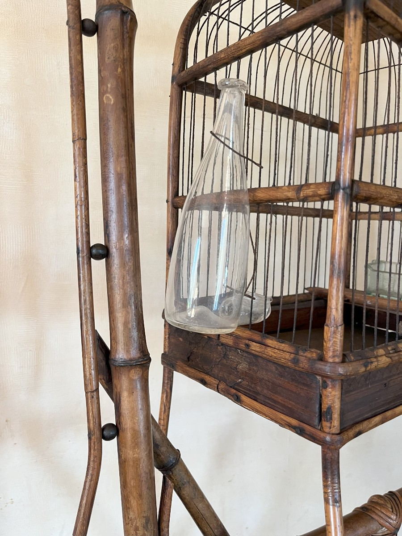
**Question:** Find the depth of the horizontal wooden slat seen at (261, 196). Reply in plain English.
**Answer:** The distance from the camera to the horizontal wooden slat seen at (261, 196) comes out to 463 mm.

**Question:** depth of the glass dish in cage seen at (254, 308)
Reply in plain English.
**Answer:** Along the camera's viewing axis, the glass dish in cage seen at (254, 308) is 530 mm out.

**Question:** How far is the cracked wood panel seen at (248, 374) from me, looking through this camera? Reply in plain English.
**Answer:** Measured from the camera, the cracked wood panel seen at (248, 374) is 491 mm away.

**Question:** what is distance of pixel (123, 141) to the camera
Reply in plain English.
**Answer:** The camera is separated from pixel (123, 141) by 441 mm.

**Question:** distance camera the clear glass bottle
Reply in plain English.
**Answer:** Relative to the camera, the clear glass bottle sits at a depth of 476 mm.

**Question:** What is the depth value of pixel (126, 114)? Reply in plain English.
**Answer:** The depth of pixel (126, 114) is 441 mm.

**Question:** checking depth order, pixel (343, 151) or pixel (41, 118) nearer the camera? Reply in plain English.
**Answer:** From the camera's viewpoint, the closer of pixel (343, 151) and pixel (41, 118) is pixel (343, 151).

